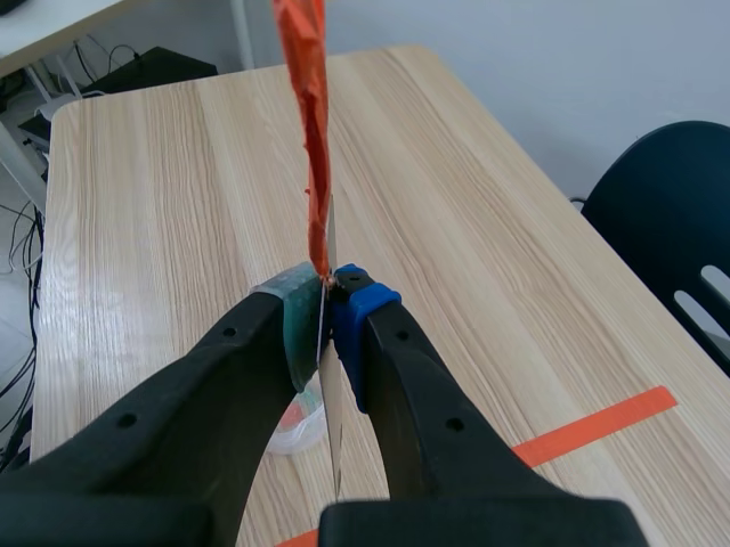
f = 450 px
What is the depth value of point <96, 108>? I need it in centimetres. roughly 66.3 centimetres
What is the depth value of point <72, 24>? I need it in centimetres. roughly 78.9 centimetres
What is the depth value of point <706, 396>? I need it in centimetres. roughly 40.4 centimetres
What is the depth value of point <556, 96>? I need it in centimetres. roughly 88.5 centimetres
